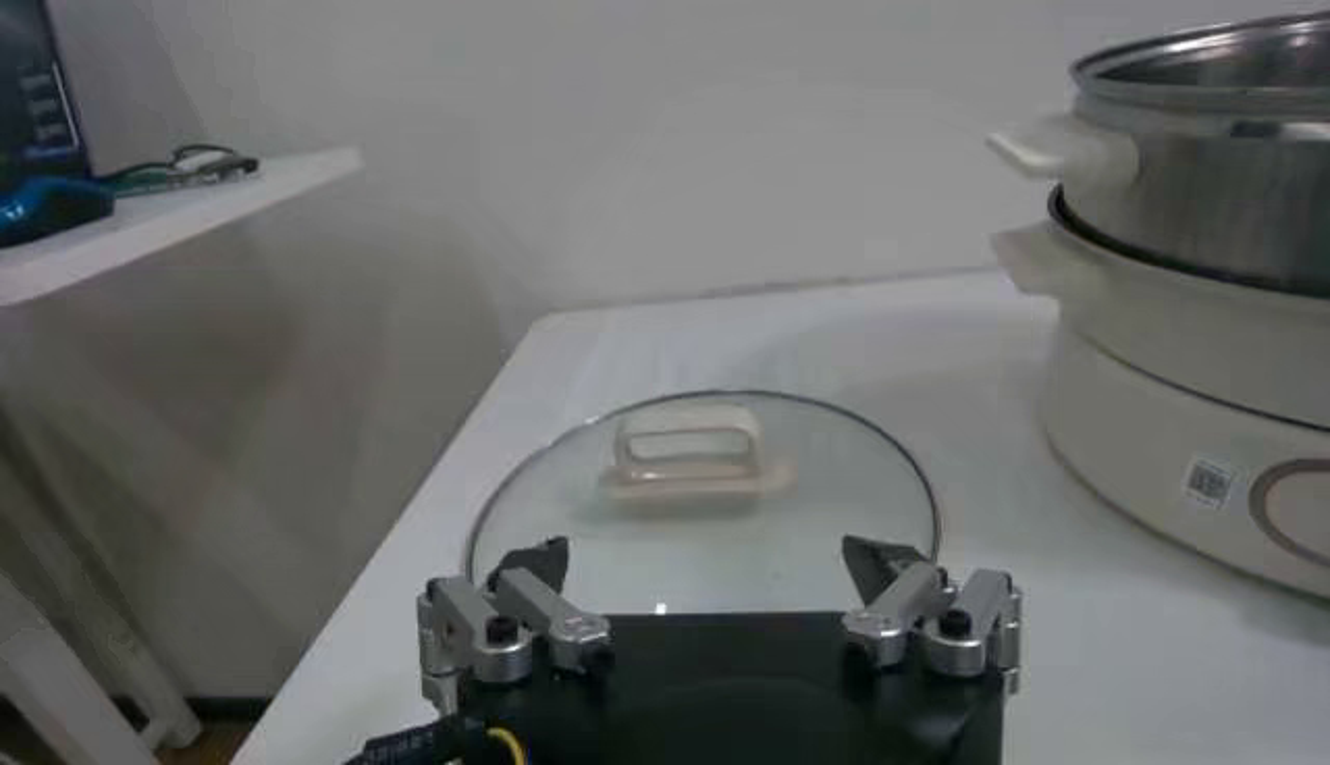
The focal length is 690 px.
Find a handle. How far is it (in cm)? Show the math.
Location: (1065, 150)
Edge pixels: (994, 150), (1137, 150)
Span in pixels = 1137 - 994 = 143 px
Physical span ≈ 6.4 cm
Depth = focal length × physical span / span in pixels = 690 × 6.4 / 143 = 30.9 cm
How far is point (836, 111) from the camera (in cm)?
63.9
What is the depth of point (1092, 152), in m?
0.31
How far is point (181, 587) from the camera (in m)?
1.08
